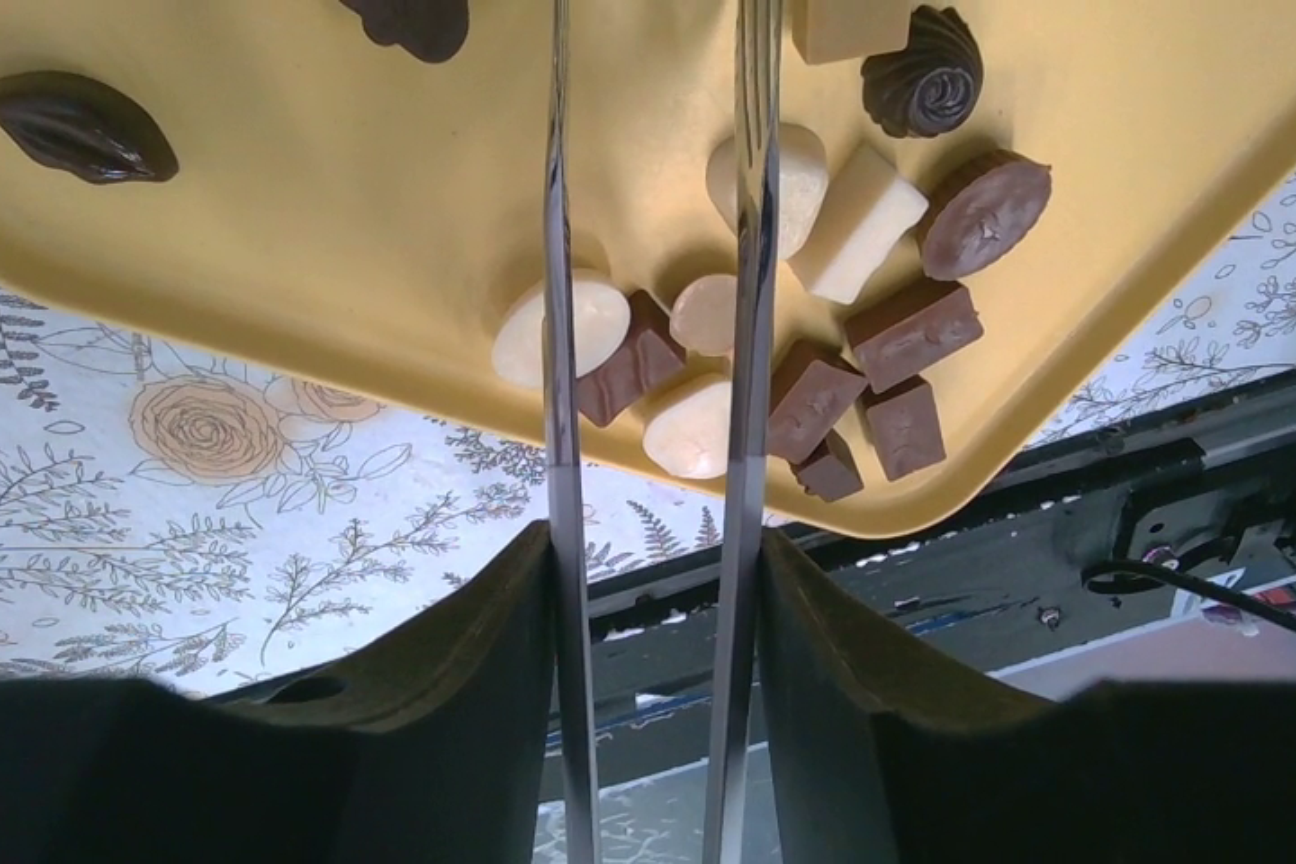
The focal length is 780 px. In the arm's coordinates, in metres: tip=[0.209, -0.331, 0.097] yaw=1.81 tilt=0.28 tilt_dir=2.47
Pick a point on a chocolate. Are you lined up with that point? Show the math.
Chocolate: at (87, 134)
Where the gripper would land: (660, 538)
Offset right in the picture ≈ -0.101 m
Offset up in the picture ≈ 0.058 m
Picture right, in the arm's axes = (cos(yaw), sin(yaw)) = (cos(1.81), sin(1.81)) = (-0.237, 0.972)
Picture up, in the arm's axes = (-sin(yaw), cos(yaw)) = (-0.972, -0.237)
Move = offset right × picture right + offset up × picture up = -0.101 × (-0.237, 0.972) + 0.058 × (-0.972, -0.237) = (-0.032, -0.112) m
New position = tip + move = (0.209, -0.331) + (-0.032, -0.112) = (0.177, -0.443) m
Length of the move = √((-0.032)² + (-0.112)²) = 0.116 m
Lined up (within 0.02 m)? 0.116 ≥ 0.02, so no
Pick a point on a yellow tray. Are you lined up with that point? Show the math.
Yellow tray: at (332, 252)
Where the gripper would land: (660, 538)
Offset right in the picture ≈ -0.063 m
Offset up in the picture ≈ 0.023 m
Picture right, in the arm's axes = (cos(yaw), sin(yaw)) = (cos(1.81), sin(1.81)) = (-0.237, 0.972)
Picture up, in the arm's axes = (-sin(yaw), cos(yaw)) = (-0.972, -0.237)
Move = offset right × picture right + offset up × picture up = -0.063 × (-0.237, 0.972) + 0.023 × (-0.972, -0.237) = (-0.007, -0.067) m
New position = tip + move = (0.209, -0.331) + (-0.007, -0.067) = (0.202, -0.398) m
Length of the move = √((-0.007)² + (-0.067)²) = 0.067 m
Lined up (within 0.02 m)? 0.067 ≥ 0.02, so no
